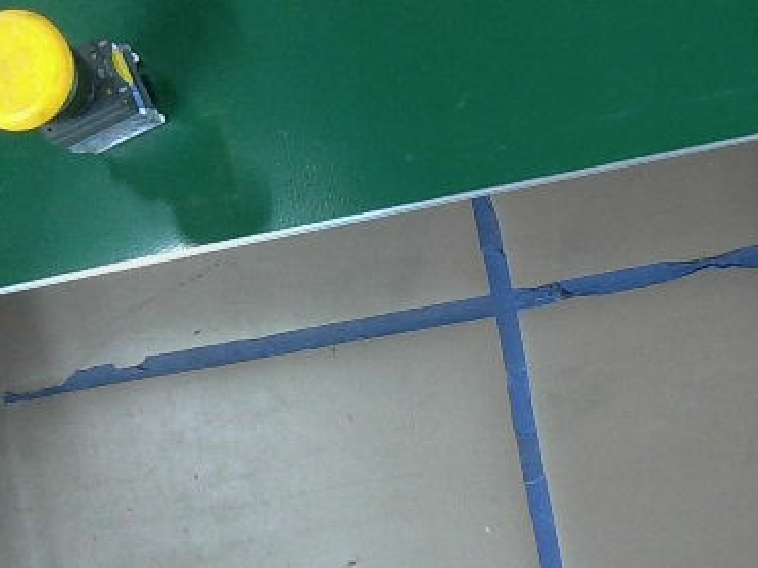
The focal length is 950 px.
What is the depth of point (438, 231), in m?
0.44
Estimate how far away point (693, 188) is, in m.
0.43
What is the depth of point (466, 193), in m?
0.36
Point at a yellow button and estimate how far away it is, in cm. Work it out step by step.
Pixel: (13, 60)
Opposite edges: (16, 11), (16, 129)
Size in the image = 129 − 11 = 118 px
True size ≈ 3.7 cm
Depth = focal length × true size / size in the image = 950 × 3.7 / 118 = 29.8 cm
